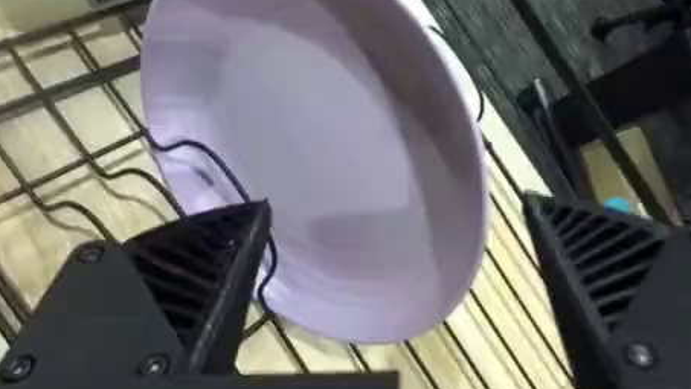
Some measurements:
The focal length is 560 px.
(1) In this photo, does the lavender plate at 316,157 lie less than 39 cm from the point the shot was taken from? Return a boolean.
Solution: true
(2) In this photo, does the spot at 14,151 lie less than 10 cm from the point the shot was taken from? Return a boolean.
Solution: false
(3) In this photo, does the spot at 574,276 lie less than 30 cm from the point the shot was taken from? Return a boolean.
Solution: true
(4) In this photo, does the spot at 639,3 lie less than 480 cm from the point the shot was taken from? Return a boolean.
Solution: true
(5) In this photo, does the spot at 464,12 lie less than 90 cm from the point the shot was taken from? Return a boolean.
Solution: false
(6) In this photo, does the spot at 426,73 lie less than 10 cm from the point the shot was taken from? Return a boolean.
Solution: false
